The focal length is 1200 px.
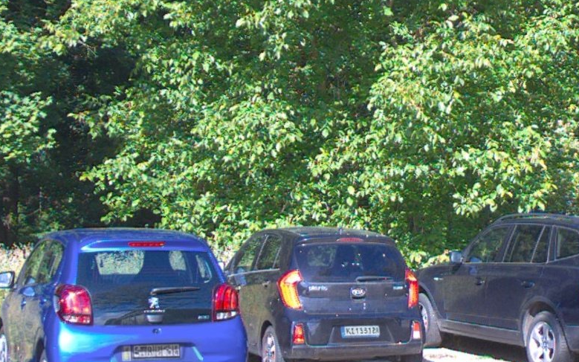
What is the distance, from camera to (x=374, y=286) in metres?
11.7

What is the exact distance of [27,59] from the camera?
76.5ft

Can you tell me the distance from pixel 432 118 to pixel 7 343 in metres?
9.08

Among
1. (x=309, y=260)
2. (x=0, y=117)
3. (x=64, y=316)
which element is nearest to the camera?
(x=64, y=316)

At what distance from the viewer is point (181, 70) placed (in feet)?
69.1

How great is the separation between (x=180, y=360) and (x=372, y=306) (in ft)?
9.32

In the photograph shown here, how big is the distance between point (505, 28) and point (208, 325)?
1216 centimetres

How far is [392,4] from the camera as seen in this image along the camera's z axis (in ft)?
68.9

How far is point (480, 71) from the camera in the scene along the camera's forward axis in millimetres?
19887

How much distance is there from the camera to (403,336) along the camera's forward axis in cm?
1215

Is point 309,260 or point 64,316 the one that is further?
point 309,260

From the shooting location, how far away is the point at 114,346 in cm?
947

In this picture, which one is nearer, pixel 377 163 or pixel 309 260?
pixel 309 260

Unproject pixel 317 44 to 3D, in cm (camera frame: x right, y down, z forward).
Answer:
(54, -240, 2232)

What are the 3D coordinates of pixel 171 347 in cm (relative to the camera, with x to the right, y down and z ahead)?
(-93, 126, 968)

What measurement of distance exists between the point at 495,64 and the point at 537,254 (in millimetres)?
7001

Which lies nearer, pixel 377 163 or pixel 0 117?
pixel 377 163

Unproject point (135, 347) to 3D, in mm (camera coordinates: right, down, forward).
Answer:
(-1191, 1242, 9600)

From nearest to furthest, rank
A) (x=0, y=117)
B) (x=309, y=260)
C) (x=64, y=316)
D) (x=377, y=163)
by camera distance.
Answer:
(x=64, y=316) → (x=309, y=260) → (x=377, y=163) → (x=0, y=117)

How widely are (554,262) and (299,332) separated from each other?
3175 millimetres

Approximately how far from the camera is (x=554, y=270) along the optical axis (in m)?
12.7

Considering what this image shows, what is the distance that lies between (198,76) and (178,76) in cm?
34

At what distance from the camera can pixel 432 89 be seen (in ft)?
61.8
